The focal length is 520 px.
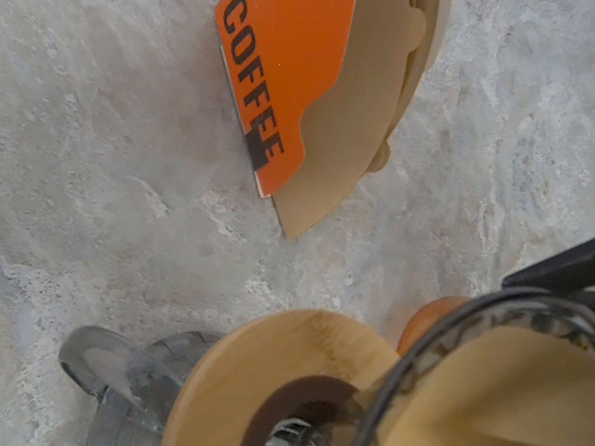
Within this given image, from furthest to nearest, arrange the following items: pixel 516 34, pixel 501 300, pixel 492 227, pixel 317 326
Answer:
pixel 516 34
pixel 492 227
pixel 317 326
pixel 501 300

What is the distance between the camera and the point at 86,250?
24.2 cm

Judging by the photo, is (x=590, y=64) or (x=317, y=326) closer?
(x=317, y=326)

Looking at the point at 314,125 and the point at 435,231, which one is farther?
the point at 435,231

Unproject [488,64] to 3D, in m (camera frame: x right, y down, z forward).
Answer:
(0.141, -0.114, 0.450)

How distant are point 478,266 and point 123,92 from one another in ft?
0.857

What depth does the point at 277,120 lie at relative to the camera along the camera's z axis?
0.284 m

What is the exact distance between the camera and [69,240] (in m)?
0.238

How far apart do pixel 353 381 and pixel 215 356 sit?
5.0 cm

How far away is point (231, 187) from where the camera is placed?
0.296m

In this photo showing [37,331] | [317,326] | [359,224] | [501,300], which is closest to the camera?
[501,300]

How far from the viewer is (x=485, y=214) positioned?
40.5 centimetres

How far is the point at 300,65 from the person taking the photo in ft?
0.863

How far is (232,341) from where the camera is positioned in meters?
0.156

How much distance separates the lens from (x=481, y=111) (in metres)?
0.432

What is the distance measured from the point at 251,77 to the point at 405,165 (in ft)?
0.431

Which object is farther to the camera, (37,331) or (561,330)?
(37,331)

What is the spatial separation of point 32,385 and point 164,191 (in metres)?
0.114

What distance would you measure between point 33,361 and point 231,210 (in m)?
0.130

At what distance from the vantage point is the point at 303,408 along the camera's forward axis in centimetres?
16.6

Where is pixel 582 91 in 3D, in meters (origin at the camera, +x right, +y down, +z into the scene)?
(0.233, -0.103, 0.509)

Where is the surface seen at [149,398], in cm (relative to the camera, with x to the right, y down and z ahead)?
(-4.8, 5.3, 15.7)

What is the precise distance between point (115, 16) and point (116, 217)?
11.1 centimetres
